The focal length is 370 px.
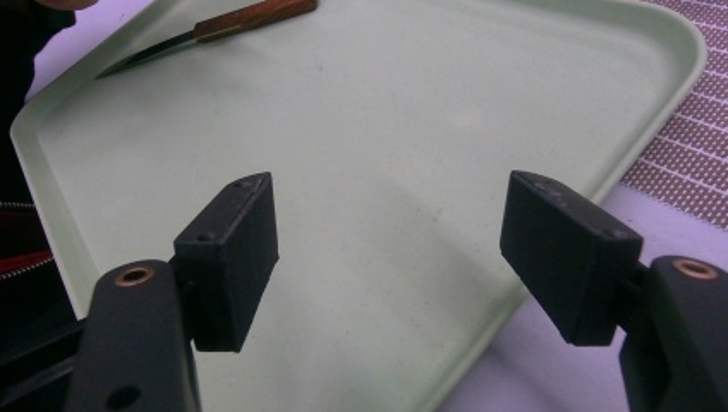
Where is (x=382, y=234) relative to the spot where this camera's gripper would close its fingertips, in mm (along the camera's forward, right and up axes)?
(43, -1, -5)

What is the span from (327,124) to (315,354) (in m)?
0.115

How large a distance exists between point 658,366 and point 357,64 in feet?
0.640

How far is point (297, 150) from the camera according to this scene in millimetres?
196

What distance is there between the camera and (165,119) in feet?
0.819

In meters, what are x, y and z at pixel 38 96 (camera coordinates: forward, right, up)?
(0.301, -0.264, 0.088)

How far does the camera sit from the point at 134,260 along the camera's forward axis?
0.635 ft

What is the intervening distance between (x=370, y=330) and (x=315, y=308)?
0.082 feet

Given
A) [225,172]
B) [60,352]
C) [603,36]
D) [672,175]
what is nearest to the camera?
[60,352]

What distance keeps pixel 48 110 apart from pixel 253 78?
0.197 meters

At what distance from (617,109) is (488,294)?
0.094 meters

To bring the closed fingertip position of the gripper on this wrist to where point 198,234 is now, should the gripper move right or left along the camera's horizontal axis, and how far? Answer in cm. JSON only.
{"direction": "left", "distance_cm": 4.1}

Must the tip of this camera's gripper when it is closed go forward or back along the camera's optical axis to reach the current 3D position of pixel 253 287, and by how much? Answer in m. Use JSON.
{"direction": "back", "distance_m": 0.028}

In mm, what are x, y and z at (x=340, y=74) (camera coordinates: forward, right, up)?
(215, -13, 76)

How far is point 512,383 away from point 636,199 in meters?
0.080

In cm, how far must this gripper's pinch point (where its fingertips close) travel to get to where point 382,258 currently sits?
4.0

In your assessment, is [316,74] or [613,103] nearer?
[613,103]

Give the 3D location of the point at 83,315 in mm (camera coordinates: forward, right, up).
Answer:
(167, -126, -49)

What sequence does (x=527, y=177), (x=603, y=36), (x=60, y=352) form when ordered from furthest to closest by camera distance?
(x=603, y=36), (x=527, y=177), (x=60, y=352)

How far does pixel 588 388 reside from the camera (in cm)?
10.9

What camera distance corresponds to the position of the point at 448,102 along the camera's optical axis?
180mm

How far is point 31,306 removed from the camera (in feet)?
0.714

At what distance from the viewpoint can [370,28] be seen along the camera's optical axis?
22.8 centimetres

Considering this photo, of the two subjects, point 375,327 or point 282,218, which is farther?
point 282,218

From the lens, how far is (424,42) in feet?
0.677

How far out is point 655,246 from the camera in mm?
124
